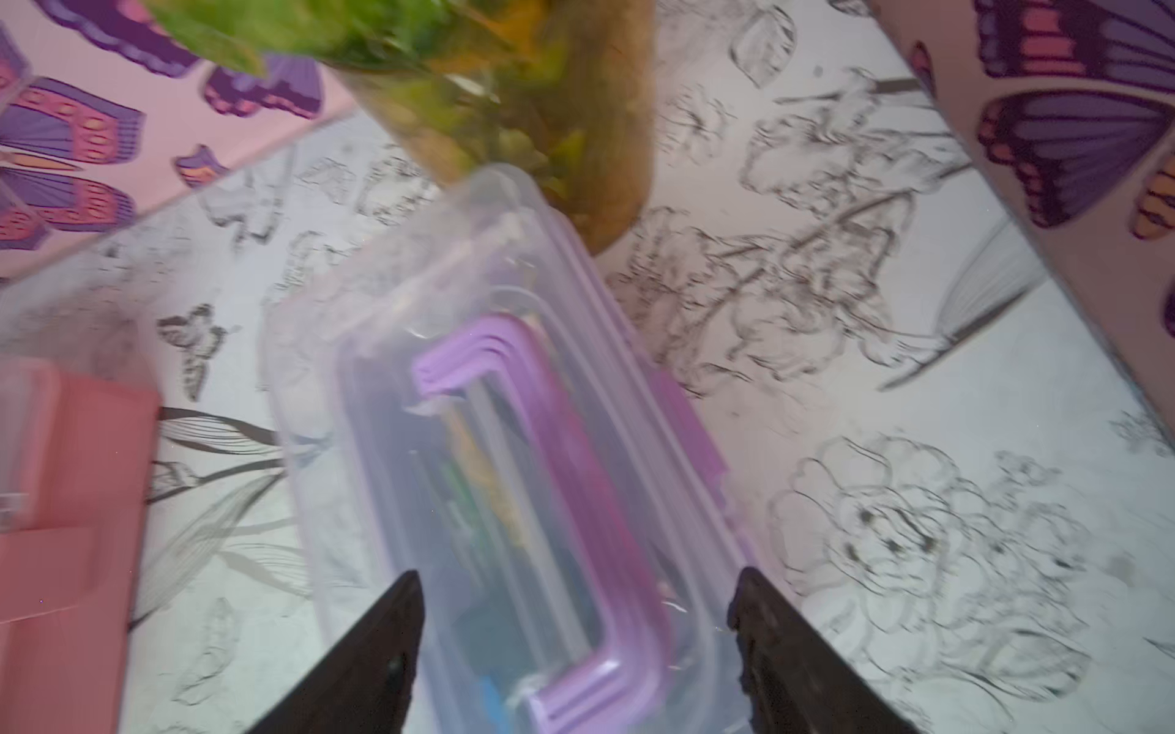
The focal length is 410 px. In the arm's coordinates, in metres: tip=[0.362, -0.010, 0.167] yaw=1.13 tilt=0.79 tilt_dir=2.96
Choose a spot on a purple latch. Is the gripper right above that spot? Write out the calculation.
Purple latch: pixel (609, 692)
Where the gripper would land: (645, 536)
Error right in the picture: about 0.002 m
Error up in the picture: about -0.027 m
Picture right, in the arm's axes = (cos(yaw), sin(yaw)) = (cos(1.13), sin(1.13)) = (0.427, 0.904)
Picture up, in the arm's axes = (-sin(yaw), cos(yaw)) = (-0.904, 0.427)
Move = error right * picture right + error up * picture up = 0.002 * (0.427, 0.904) + (-0.027) * (-0.904, 0.427) = (0.025, -0.010) m
Target = tip + move = (0.362, -0.010) + (0.025, -0.010) = (0.387, -0.020) m
Distance to move = sqrt(0.025^2 + (-0.010)^2) = 0.027 m
Lined up (within 0.02 m)? 0.027 >= 0.02, so no
